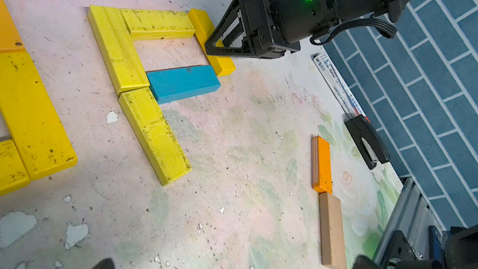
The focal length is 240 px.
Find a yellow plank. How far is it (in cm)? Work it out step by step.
Pixel: (17, 87)
Opposite edges: (1, 53), (55, 172)
Size in the image = sqrt((55 - 1)^2 + (172 - 53)^2) = 131 px
Actual size: about 9.2 cm
Depth = focal length * actual size / size in the image = 240 * 9.2 / 131 = 16.9 cm
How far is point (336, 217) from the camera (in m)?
0.34
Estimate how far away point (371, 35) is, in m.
0.59
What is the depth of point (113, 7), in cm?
25.0
